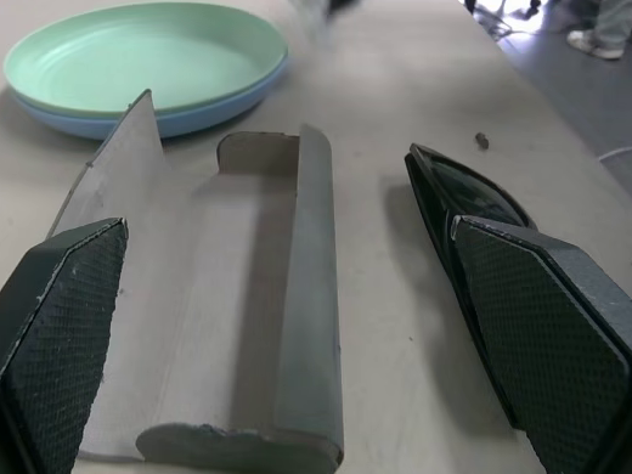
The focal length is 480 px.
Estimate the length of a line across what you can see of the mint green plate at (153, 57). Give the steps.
True span ≈ 17.5 cm
Edge pixels: (5, 70), (286, 47)
Apparent span = √((286 - 5)² + (70 - 47)²) = 282 px
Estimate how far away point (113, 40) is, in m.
0.374
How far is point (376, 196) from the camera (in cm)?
21.6
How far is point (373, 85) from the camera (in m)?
0.308
